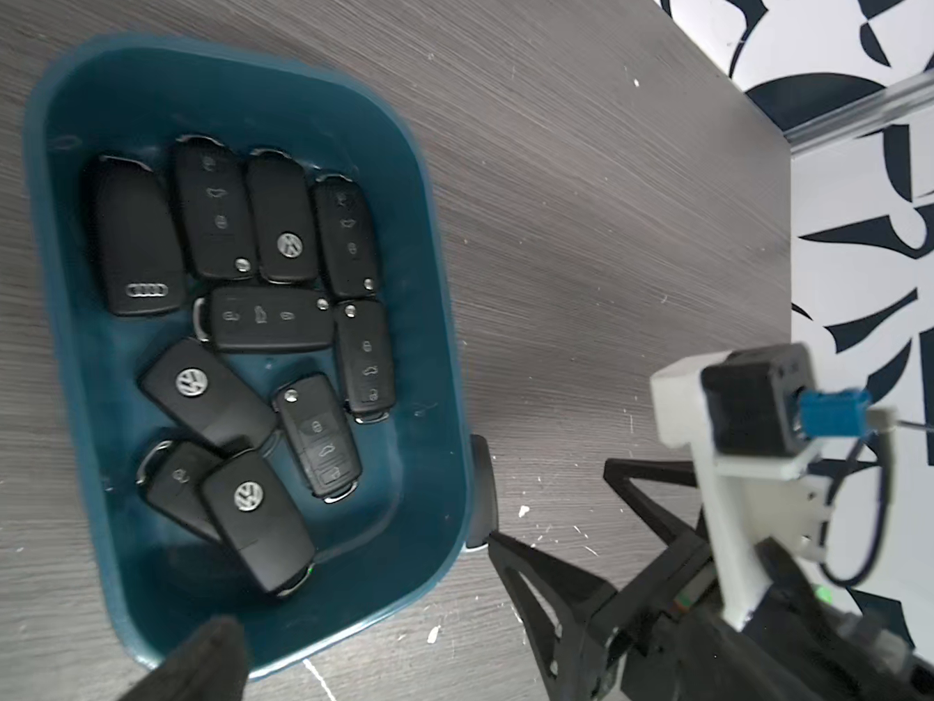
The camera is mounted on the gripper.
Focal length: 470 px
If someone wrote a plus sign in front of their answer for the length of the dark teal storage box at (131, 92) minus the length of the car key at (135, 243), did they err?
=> No.
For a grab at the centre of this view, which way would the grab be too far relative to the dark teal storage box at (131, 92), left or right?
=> Right.
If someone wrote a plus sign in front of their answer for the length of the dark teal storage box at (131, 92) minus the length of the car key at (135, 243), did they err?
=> No.
